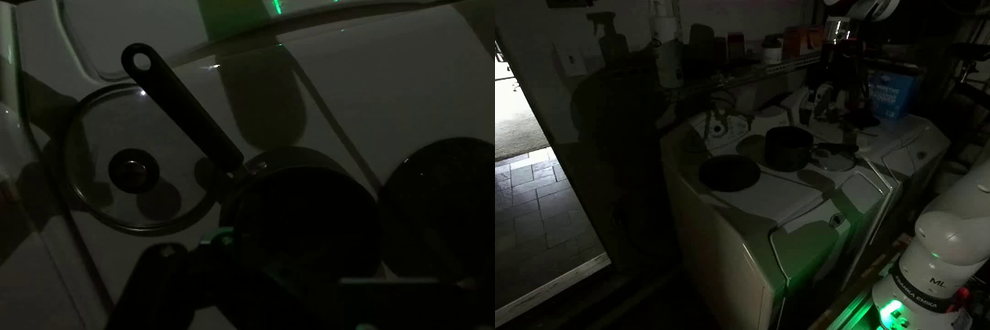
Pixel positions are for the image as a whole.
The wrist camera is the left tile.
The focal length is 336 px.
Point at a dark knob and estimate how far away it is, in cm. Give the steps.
Pixel: (133, 171)
Opposite edges: (134, 148), (134, 193)
Span in the image = 193 - 148 = 45 px
Real span ≈ 5.2 cm
Distance = focal length * real span / span in the image = 336 * 5.2 / 45 = 38.8 cm
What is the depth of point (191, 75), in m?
0.427
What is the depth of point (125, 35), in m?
0.425
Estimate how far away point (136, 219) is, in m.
0.448
